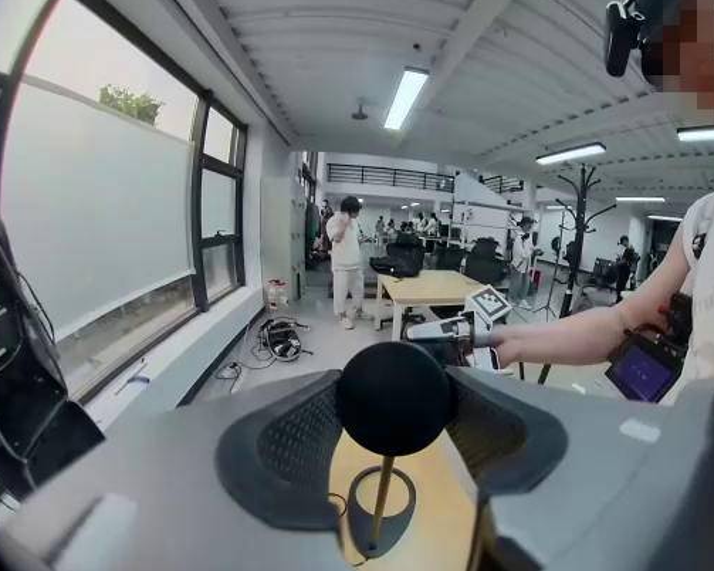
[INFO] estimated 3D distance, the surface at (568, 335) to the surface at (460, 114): 3.28 meters.
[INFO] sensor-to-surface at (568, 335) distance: 0.24 meters.
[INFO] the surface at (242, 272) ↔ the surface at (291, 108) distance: 2.45 meters.
